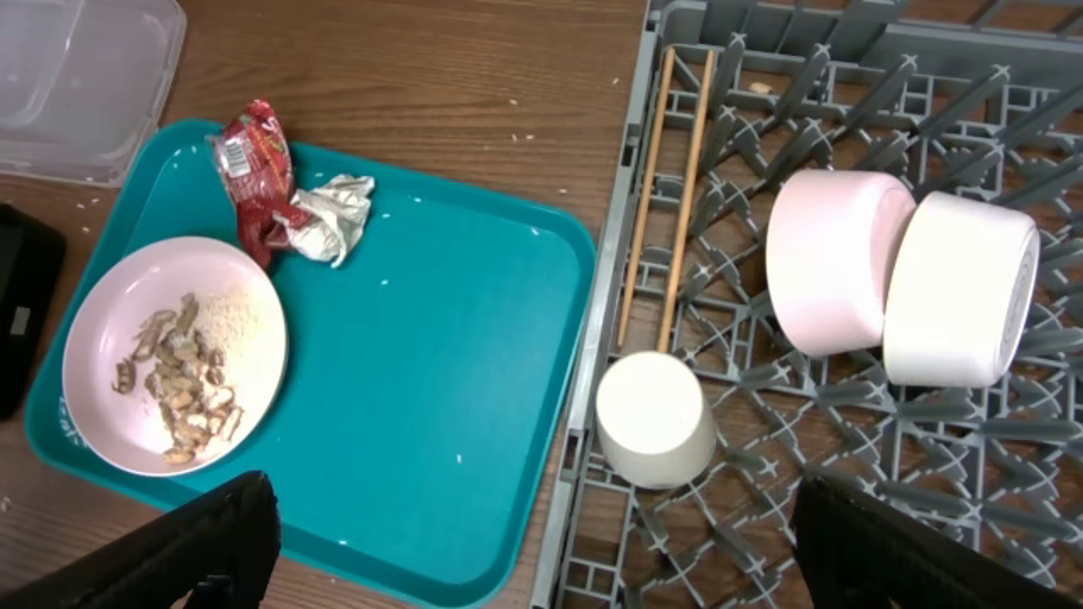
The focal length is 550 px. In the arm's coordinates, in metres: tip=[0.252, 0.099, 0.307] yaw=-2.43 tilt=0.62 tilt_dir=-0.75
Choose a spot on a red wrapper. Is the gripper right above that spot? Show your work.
Red wrapper: pixel (254, 163)
Going straight down, the gripper lands at: (568, 436)
Gap right in the picture ≈ -0.254 m
Gap up in the picture ≈ 0.210 m
Picture right, in the arm's axes = (cos(yaw), sin(yaw)) = (cos(-2.43), sin(-2.43)) = (-0.757, -0.653)
Picture up, in the arm's axes = (-sin(yaw), cos(yaw)) = (0.653, -0.757)
Move = gap right × picture right + gap up × picture up = -0.254 × (-0.757, -0.653) + 0.210 × (0.653, -0.757) = (0.329, 0.007) m
Target = tip + move = (0.252, 0.099) + (0.329, 0.007) = (0.581, 0.106) m
Distance to move = √(0.329² + 0.007²) = 0.329 m
Lined up (within 0.02 m)? 0.329 ≥ 0.02, so no
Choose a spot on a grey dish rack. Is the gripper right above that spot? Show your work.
Grey dish rack: pixel (843, 115)
Going straight down, the gripper lands at: (568, 436)
Gap right in the picture ≈ 0.209 m
Gap up in the picture ≈ 0.235 m
Picture right, in the arm's axes = (cos(yaw), sin(yaw)) = (cos(-2.43), sin(-2.43)) = (-0.757, -0.653)
Picture up, in the arm's axes = (-sin(yaw), cos(yaw)) = (0.653, -0.757)
Move = gap right × picture right + gap up × picture up = 0.209 × (-0.757, -0.653) + 0.235 × (0.653, -0.757) = (-0.005, -0.314) m
Target = tip + move = (0.252, 0.099) + (-0.005, -0.314) = (0.247, -0.215) m
Distance to move = √((-0.005)² + (-0.314)²) = 0.314 m
Lined up (within 0.02 m)? 0.314 ≥ 0.02, so no
